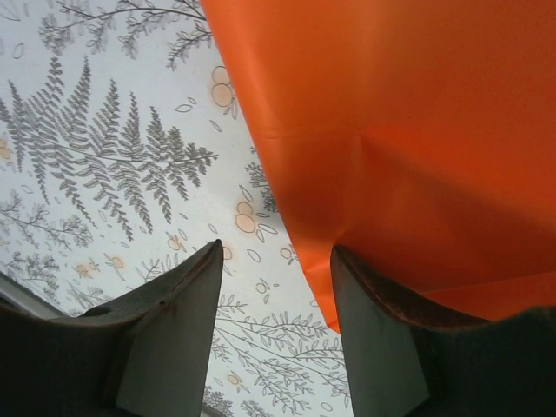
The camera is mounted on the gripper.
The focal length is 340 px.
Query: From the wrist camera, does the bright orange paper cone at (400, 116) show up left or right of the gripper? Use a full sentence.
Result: In this image, the bright orange paper cone at (400, 116) sits on the gripper's right.
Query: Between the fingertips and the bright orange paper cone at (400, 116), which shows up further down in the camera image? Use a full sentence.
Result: The fingertips are further down in the camera image.
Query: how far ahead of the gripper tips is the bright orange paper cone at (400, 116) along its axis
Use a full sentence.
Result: Projected onto the approach axis, the distance from the fingertips to the bright orange paper cone at (400, 116) comes to 13 mm.
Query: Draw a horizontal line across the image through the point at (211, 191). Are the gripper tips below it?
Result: Yes.
